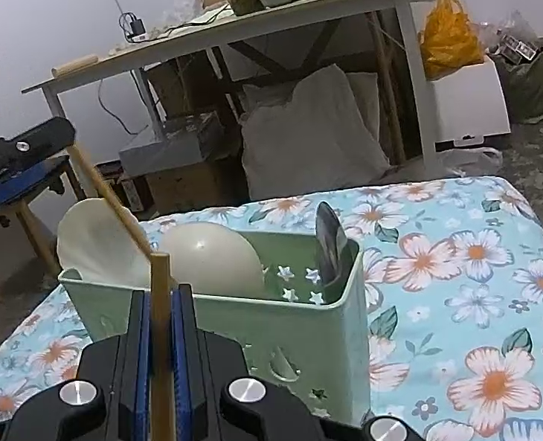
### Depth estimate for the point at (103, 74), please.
Measured from the camera, the point at (103, 74) is 121.6 centimetres away.

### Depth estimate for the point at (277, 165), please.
Measured from the camera, the point at (277, 165) is 155.4 centimetres away.

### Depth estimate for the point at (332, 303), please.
Measured from the camera, the point at (332, 303) is 20.5 centimetres away.

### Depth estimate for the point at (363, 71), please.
Measured from the camera, the point at (363, 71) is 175.5 centimetres away.

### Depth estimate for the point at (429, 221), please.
Measured from the camera, the point at (429, 221) is 44.1 centimetres away.

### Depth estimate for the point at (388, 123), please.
Measured from the camera, the point at (388, 123) is 166.4 centimetres away.

